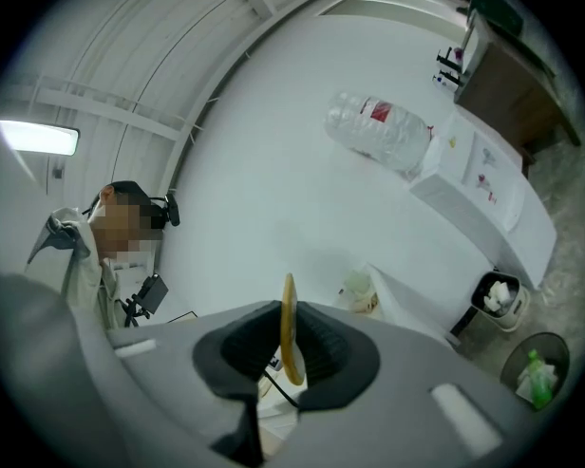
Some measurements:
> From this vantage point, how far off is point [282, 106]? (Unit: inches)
31.1 inches
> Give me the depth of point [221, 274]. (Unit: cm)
105.0 centimeters
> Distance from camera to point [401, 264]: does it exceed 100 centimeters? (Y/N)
N
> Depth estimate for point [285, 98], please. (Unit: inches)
30.7 inches
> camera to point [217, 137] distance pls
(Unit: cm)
103.8 centimeters
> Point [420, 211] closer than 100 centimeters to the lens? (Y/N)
Y
